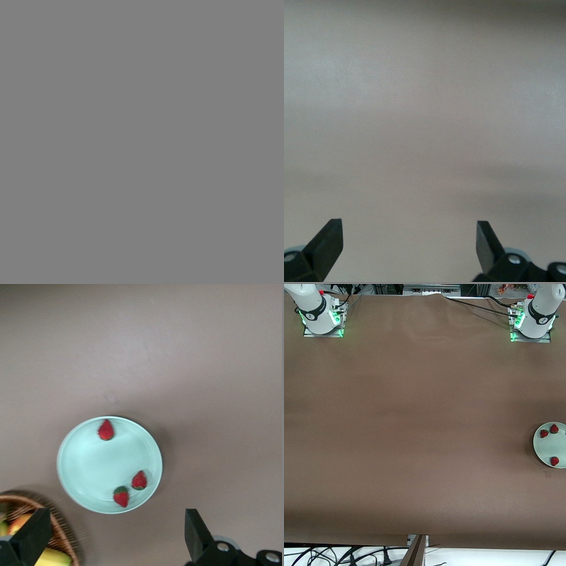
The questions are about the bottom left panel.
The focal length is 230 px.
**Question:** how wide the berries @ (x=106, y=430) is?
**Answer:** About 2.8 cm.

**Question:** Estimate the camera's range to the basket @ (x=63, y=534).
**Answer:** About 45.5 cm.

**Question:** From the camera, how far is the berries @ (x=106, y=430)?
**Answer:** About 41.6 cm.

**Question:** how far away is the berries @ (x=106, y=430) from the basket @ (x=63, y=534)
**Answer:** About 23.3 cm.

